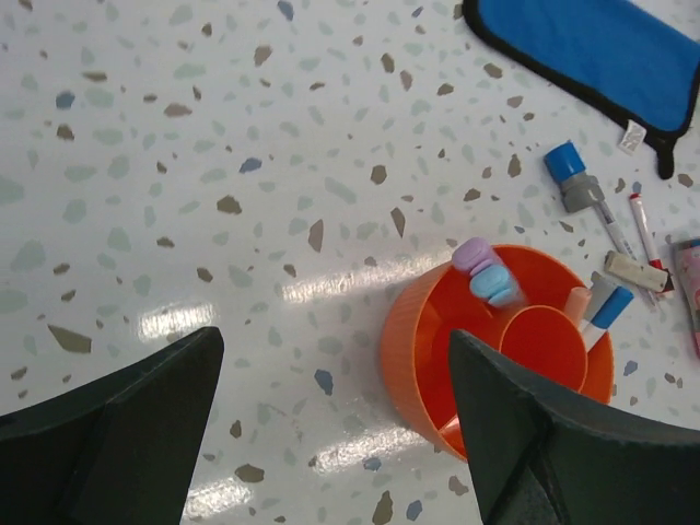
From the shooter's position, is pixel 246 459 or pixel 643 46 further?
pixel 643 46

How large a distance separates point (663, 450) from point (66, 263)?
1.153ft

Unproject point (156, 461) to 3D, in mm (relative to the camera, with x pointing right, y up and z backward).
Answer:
(-47, -45, -98)

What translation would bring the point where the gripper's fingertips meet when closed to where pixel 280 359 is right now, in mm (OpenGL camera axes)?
(-50, -47, -179)

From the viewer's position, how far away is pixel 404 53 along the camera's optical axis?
40.4 centimetres

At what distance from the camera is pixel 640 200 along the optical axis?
435 mm

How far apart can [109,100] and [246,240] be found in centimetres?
15.2

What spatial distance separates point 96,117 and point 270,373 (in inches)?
9.33

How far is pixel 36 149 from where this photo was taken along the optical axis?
1.014ft

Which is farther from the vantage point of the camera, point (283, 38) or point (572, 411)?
point (283, 38)

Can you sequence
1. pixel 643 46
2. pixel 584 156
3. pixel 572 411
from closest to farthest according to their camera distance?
pixel 572 411, pixel 584 156, pixel 643 46

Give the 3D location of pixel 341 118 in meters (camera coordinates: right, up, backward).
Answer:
(-0.013, 0.130, -0.376)

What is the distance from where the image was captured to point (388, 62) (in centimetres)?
39.8

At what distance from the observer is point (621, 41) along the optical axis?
1.538ft

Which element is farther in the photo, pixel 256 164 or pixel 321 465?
pixel 256 164

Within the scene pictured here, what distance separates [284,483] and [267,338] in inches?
4.22

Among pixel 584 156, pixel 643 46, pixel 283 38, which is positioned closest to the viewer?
pixel 283 38

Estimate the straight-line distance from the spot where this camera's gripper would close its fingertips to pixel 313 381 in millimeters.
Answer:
195

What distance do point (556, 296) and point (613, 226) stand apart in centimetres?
16.6

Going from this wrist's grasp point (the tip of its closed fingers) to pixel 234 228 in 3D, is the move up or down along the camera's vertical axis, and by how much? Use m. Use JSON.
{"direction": "up", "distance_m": 0.054}

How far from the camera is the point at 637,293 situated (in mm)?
422

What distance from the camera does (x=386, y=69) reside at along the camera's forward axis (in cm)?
39.6

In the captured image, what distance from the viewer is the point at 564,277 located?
11.71 inches

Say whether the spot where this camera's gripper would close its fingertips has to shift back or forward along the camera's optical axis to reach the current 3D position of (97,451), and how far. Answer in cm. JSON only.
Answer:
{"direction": "back", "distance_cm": 7.3}

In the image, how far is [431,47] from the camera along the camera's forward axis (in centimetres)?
41.3

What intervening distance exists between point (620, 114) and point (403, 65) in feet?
0.806

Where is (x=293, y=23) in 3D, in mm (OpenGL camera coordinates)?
(-57, 218, -380)
